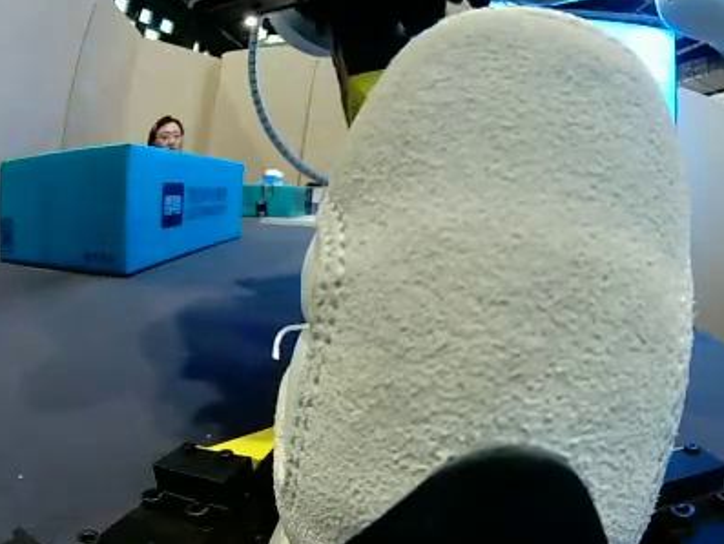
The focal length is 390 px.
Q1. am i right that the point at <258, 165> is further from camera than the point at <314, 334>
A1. Yes.

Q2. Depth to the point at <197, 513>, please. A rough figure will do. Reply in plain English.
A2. In this image, the depth of the point at <197, 513> is roughly 6 centimetres.

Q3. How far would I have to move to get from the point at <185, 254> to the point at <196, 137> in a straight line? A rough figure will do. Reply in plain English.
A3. Measured in 3D, the distance from the point at <185, 254> to the point at <196, 137> is 246 centimetres.

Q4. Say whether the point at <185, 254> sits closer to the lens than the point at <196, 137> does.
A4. Yes.

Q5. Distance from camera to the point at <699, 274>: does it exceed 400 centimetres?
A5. No.

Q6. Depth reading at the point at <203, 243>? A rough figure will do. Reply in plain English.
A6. Relative to the camera, the point at <203, 243> sits at a depth of 57 centimetres.

